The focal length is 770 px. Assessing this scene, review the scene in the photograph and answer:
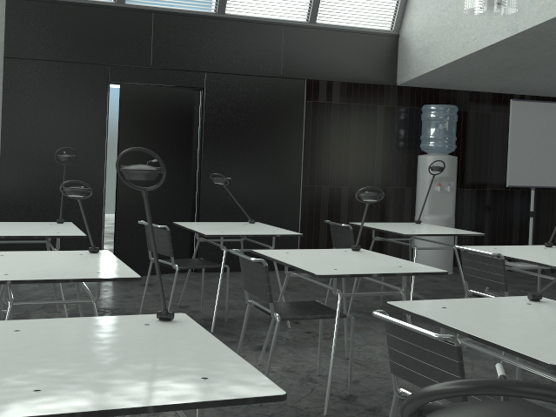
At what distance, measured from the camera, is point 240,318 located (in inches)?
222

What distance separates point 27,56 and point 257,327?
3400mm

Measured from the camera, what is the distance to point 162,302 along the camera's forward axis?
2.42 m

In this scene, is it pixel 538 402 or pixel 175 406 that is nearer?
pixel 175 406

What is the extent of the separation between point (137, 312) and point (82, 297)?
2.36ft

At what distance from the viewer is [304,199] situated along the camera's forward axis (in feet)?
26.2

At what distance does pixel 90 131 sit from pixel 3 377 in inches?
219

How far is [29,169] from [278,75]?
260cm

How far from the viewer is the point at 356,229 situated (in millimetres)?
8236

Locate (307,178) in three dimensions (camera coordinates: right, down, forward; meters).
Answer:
(0.30, -0.31, 7.98)

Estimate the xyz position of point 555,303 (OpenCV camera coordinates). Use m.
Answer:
(1.07, 0.36, 3.02)

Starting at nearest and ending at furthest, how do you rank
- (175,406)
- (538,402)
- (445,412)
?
1. (445,412)
2. (175,406)
3. (538,402)

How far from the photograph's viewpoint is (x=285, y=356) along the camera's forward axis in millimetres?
4629

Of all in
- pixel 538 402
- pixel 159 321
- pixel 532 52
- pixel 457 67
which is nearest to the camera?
pixel 159 321

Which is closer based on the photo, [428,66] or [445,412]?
[445,412]

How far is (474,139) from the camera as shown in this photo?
8705 millimetres

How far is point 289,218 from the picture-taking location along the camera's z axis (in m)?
7.96

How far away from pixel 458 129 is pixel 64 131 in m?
4.28

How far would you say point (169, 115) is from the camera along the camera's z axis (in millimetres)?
7346

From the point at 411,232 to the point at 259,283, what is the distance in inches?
89.3

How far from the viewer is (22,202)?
22.8ft

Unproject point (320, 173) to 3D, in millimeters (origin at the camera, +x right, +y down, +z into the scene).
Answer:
(442, -363, 8027)

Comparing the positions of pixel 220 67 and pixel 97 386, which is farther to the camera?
pixel 220 67
